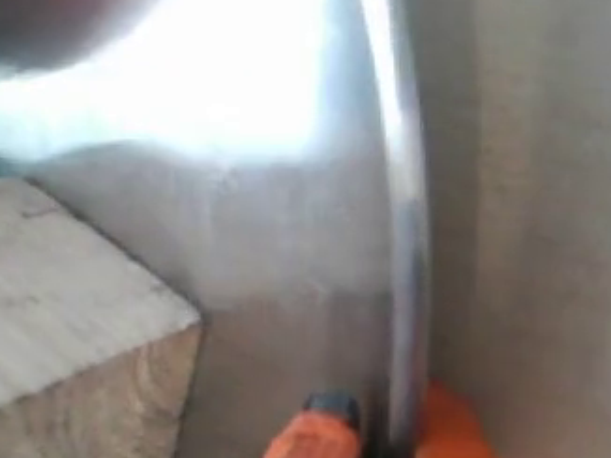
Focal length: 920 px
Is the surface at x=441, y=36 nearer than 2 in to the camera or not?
nope
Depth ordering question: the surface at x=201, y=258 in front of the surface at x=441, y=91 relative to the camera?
nope
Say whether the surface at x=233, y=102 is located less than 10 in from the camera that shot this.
yep
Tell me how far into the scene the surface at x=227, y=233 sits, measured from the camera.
approx. 5.1 in
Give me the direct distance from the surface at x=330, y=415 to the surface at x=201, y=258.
approx. 1.4 in
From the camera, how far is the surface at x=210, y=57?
approx. 4.9 in
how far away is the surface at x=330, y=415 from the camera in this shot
approx. 4.3 in
